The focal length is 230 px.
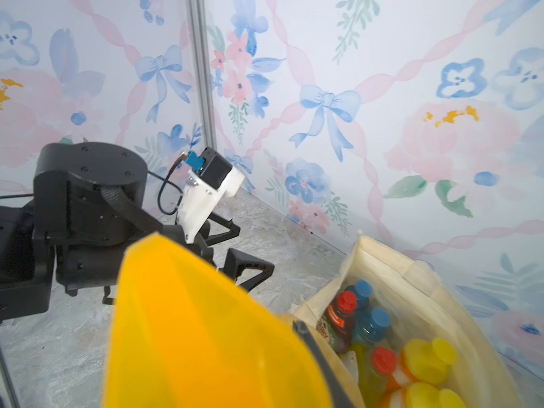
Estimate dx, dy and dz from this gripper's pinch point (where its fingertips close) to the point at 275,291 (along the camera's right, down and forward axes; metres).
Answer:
(0.011, 0.164, 0.505)

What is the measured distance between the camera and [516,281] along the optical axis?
492 millimetres

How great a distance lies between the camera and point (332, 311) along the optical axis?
1.355ft

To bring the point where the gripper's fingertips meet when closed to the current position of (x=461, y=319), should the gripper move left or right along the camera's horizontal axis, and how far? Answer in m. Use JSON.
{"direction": "right", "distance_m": 0.251}

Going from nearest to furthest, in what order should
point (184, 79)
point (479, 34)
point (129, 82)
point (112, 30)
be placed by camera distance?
point (479, 34) < point (112, 30) < point (129, 82) < point (184, 79)

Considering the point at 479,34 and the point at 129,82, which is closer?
the point at 479,34

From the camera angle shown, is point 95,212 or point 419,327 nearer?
point 95,212

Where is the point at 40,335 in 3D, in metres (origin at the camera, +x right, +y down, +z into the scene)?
(-0.516, 0.274, 0.473)

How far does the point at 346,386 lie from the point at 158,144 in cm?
72.4

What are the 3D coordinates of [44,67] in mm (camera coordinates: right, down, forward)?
(-436, -245, 407)

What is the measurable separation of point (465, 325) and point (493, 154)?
0.28 metres

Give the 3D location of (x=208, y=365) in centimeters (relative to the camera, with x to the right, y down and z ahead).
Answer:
(-2.1, 4.9, 7.3)

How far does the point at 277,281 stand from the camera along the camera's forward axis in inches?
24.44

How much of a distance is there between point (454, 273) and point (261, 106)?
2.030 feet

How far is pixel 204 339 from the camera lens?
0.08 meters

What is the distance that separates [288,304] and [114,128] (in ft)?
2.01

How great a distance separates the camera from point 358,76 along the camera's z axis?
1.570 feet

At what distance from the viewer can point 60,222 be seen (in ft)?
0.51

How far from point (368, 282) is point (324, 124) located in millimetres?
346

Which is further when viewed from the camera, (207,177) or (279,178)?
(279,178)

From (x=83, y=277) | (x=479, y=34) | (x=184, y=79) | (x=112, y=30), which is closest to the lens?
(x=83, y=277)

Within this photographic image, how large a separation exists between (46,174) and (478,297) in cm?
76.8

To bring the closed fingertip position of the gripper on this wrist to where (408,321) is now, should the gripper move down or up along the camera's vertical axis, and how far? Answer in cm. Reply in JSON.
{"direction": "down", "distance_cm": 13.4}

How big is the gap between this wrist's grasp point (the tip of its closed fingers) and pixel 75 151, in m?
0.17

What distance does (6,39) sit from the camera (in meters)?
0.36

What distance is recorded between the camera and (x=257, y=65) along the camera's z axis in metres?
0.59

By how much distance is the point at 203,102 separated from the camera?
0.74 metres
